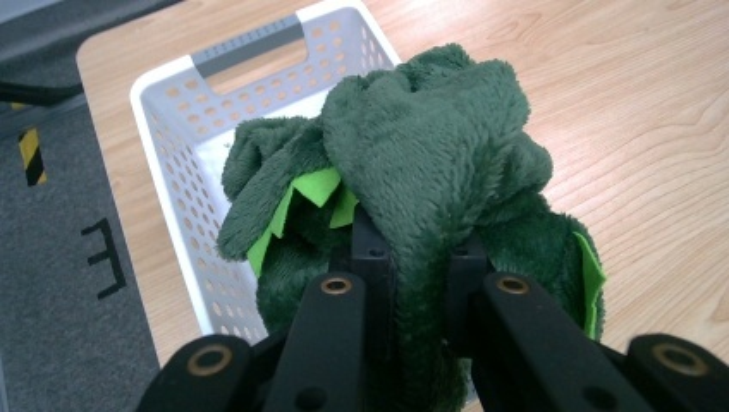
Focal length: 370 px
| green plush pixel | (413, 170) |
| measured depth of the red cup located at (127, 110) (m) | Not visible |
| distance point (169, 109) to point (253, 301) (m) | 0.15 |
